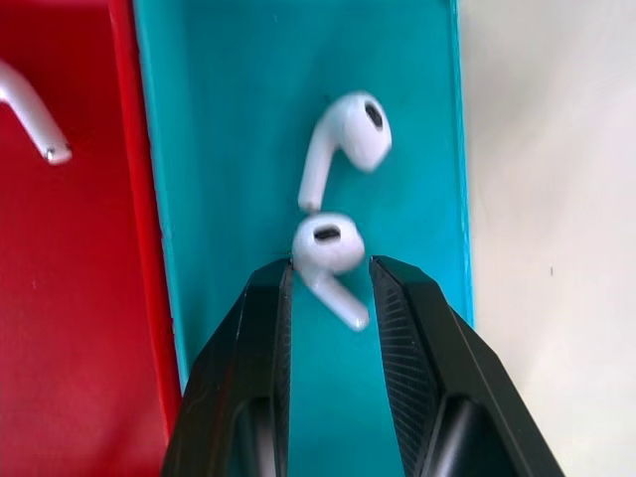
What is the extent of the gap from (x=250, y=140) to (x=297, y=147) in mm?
13

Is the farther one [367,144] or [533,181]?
[533,181]

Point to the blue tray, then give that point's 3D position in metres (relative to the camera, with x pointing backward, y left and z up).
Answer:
[229,99], at (-0.104, 0.022, 0.037)

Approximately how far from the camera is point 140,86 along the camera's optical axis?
0.266 feet

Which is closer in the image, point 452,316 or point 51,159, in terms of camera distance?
point 452,316

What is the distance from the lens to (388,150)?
11.3 cm

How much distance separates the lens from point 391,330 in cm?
8.3

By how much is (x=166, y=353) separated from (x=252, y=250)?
3.5cm

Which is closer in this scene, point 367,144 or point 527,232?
point 367,144

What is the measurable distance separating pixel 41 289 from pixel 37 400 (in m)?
0.036

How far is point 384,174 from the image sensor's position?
11.3 centimetres

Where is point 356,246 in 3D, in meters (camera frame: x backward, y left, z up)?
(-0.102, -0.011, -0.002)

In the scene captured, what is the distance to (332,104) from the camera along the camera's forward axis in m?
0.100

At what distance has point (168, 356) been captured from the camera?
8.4cm

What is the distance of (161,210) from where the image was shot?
7.5cm

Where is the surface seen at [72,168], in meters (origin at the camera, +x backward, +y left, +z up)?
(-0.104, 0.064, 0.019)

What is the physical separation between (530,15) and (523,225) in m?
0.065

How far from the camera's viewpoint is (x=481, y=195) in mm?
126
